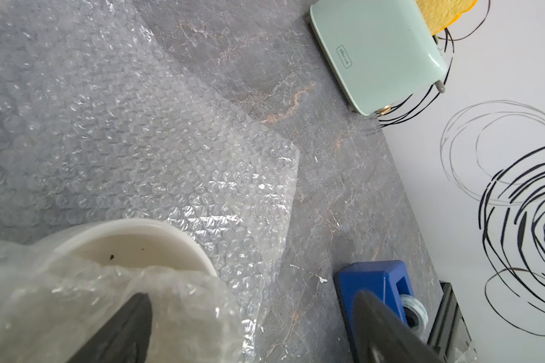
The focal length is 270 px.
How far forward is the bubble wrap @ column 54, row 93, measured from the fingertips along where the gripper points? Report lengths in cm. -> 11.1 cm.
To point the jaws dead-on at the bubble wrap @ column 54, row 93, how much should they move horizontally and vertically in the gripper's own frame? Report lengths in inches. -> Left by 5.0 in; up by 1.5 in.
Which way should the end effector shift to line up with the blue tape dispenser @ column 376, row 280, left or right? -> Right.
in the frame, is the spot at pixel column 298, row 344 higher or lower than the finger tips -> Lower.
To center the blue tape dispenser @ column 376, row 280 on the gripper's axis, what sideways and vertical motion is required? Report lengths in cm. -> Right by 14.6 cm; down by 18.0 cm.
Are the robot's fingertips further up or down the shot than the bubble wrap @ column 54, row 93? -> Down.
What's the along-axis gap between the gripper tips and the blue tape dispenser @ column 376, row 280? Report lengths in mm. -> 150 mm.
